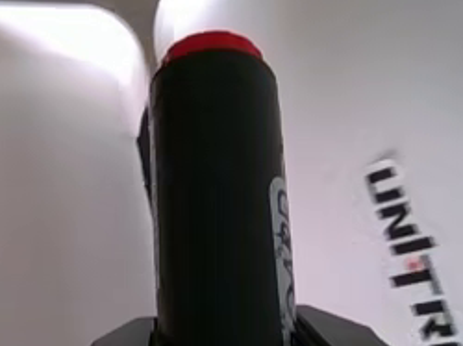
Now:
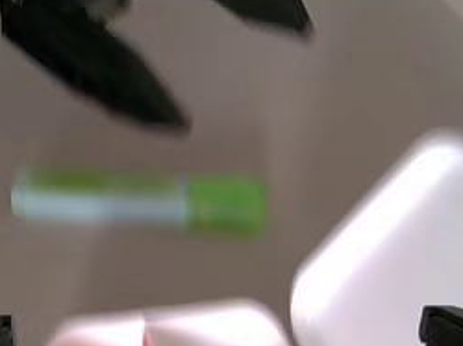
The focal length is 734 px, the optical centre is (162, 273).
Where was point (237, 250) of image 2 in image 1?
out of view
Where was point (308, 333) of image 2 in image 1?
hidden
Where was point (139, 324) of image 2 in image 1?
out of view
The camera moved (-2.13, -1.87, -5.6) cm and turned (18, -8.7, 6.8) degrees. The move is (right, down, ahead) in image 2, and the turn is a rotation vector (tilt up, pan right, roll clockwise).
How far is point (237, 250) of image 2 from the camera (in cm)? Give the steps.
Same point in image 1: out of view, so can't triangulate
Depth ≈ 31.9 cm
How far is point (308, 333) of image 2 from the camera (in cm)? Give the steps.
Same point in image 1: hidden, so can't triangulate
Depth ≈ 25.0 cm
